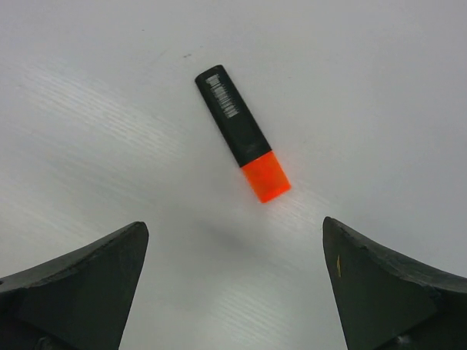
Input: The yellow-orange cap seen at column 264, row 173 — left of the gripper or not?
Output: No.
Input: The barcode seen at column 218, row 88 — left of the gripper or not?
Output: Yes.
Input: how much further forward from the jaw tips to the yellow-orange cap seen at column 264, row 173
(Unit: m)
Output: 0.067
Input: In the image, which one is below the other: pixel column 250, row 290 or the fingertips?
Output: Pixel column 250, row 290.
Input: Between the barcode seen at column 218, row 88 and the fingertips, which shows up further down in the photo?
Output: The fingertips.
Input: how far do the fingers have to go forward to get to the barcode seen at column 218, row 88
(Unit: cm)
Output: 11.4
